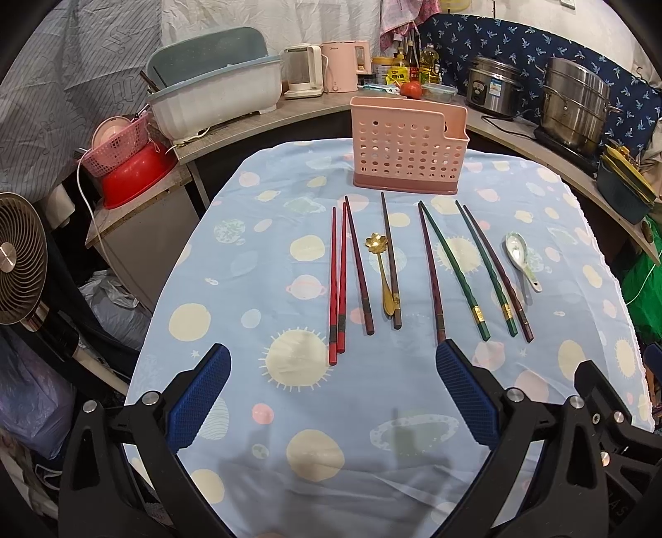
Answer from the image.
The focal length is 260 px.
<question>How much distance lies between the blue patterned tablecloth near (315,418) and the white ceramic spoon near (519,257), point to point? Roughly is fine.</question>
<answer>Around 329 millimeters, point to point.</answer>
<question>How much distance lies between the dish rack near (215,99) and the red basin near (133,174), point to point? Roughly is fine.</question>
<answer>Around 317 millimeters, point to point.</answer>
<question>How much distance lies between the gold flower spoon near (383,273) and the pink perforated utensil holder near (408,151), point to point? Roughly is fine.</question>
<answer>Around 199 millimeters, point to point.</answer>
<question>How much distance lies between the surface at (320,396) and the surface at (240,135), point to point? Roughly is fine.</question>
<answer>Around 595 millimeters, point to point.</answer>
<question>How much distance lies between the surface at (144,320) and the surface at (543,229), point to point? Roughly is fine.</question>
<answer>Around 1089 millimeters, point to point.</answer>
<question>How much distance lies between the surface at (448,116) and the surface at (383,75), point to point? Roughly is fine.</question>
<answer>Around 872 millimeters, point to point.</answer>
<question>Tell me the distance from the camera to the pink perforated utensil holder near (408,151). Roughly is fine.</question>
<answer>Around 346 millimeters.</answer>
